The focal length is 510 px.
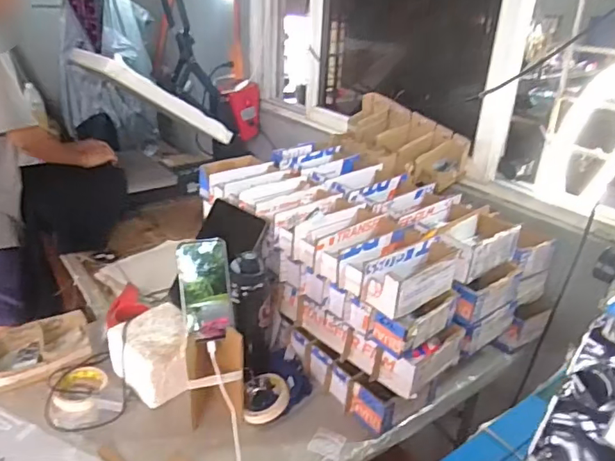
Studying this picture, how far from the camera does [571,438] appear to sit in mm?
408

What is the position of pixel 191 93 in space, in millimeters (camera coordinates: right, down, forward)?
(-467, -550, 2037)

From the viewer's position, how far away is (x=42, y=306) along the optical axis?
5.407 feet

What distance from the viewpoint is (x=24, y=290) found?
5.377 ft

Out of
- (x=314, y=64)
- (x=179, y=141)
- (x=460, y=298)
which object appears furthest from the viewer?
(x=179, y=141)

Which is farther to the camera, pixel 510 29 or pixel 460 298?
pixel 510 29

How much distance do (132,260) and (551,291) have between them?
3.652 feet

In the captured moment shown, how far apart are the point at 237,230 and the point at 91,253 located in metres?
0.710

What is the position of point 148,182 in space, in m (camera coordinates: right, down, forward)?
(-0.559, -0.168, 1.787)

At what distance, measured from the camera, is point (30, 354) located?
1042mm

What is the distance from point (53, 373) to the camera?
3.285 ft

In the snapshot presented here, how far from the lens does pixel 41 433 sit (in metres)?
0.900

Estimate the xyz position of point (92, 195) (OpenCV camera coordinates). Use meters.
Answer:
(-0.692, -0.112, 1.632)

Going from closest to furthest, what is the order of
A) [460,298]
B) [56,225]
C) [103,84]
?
[460,298]
[56,225]
[103,84]

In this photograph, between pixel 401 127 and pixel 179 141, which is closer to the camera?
pixel 401 127

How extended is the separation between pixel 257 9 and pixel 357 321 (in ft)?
5.055

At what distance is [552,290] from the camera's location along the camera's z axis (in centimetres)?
115.0

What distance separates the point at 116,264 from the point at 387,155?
0.822 metres

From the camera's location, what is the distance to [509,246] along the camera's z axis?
1.004 meters

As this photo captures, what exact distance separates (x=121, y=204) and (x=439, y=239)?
1.142m

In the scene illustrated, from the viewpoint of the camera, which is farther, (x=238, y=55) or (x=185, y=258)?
(x=238, y=55)

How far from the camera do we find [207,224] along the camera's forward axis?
1.126m

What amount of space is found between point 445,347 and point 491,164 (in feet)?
1.918
